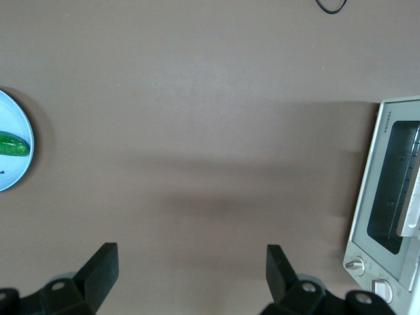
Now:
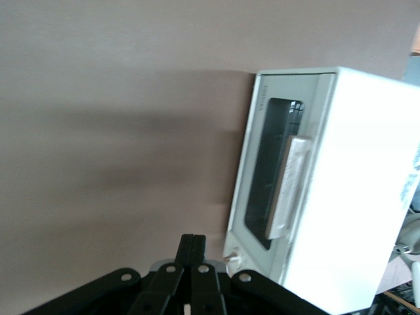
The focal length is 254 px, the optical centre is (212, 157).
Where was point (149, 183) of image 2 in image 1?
[282, 190]
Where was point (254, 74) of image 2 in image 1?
[378, 103]
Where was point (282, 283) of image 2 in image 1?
[415, 282]
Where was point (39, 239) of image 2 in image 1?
[201, 224]
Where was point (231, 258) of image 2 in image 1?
[354, 263]
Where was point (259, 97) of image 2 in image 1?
[383, 122]
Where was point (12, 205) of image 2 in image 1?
[189, 195]
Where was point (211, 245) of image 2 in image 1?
[329, 256]
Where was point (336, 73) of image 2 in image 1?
out of view
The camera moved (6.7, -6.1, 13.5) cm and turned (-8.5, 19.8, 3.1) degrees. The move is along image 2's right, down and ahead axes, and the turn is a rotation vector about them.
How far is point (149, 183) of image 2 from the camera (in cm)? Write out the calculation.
Same point in image 1: (282, 190)
Lens distortion: small
Without the rotation = (282, 190) rotated by (8.5, -19.8, -3.1) degrees = (193, 150)
Shift in x = 193 − 149 = 44 px
Pixels from centre = 193 − 212 = -19 px
Depth = (focal length × move right − pixels from centre × move ahead) / shift = (254 × 6.7 − (-19) × 13.5) / 44 = (1701.8 − (-256.5)) / 44 = 1958.3 / 44 = 44.5 cm
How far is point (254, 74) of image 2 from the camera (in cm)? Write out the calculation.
Same point in image 1: (378, 103)
Lens distortion: small
Without the rotation = (378, 103) rotated by (8.5, -19.8, -3.1) degrees = (273, 67)
Shift in x = 273 − 254 = 19 px
Pixels from centre = 273 − 212 = 61 px
Depth = (focal length × move right − pixels from centre × move ahead) / shift = (254 × 6.7 − 61 × 13.5) / 19 = (1701.8 − 823.5) / 19 = 878.3 / 19 = 46.2 cm
